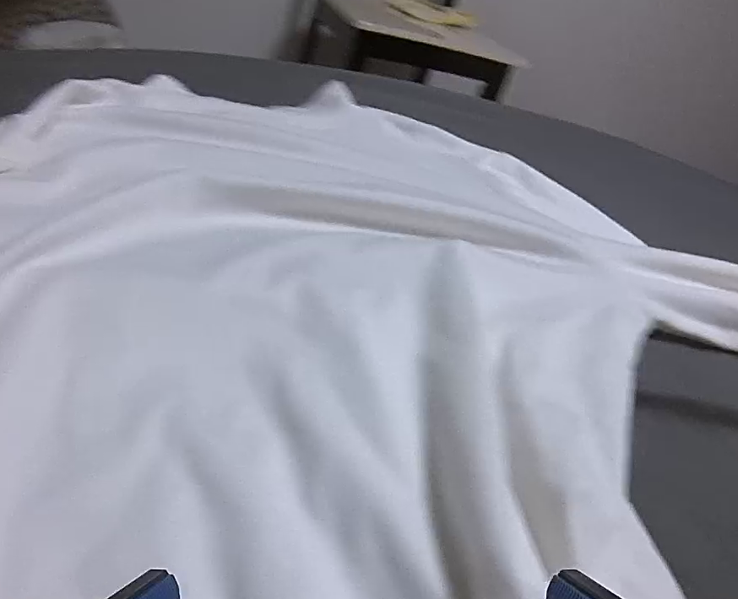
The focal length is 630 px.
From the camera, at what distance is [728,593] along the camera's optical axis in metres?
0.209

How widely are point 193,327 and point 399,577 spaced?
0.417 feet

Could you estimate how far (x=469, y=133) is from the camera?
1.791ft

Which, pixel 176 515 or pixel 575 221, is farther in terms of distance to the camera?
pixel 575 221

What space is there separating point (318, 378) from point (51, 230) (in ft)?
0.484

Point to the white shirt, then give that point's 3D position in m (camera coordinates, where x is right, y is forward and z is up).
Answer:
(194, 364), at (-0.066, 0.227, -0.024)

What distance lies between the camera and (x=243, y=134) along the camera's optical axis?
400 millimetres

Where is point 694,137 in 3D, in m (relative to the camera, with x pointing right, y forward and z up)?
(1.208, 2.055, 0.654)

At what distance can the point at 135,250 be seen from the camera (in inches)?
10.70

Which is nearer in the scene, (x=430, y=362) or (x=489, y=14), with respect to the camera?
(x=430, y=362)

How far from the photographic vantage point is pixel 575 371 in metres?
0.286

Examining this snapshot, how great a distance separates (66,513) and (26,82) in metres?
0.387

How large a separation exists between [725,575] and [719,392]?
0.465 ft

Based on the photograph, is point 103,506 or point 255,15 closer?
point 103,506

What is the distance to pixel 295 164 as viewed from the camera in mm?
379

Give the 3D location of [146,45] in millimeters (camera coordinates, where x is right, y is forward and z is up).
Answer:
(-567, 1466, 692)

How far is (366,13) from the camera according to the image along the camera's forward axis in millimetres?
1302

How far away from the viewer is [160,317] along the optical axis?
242 mm
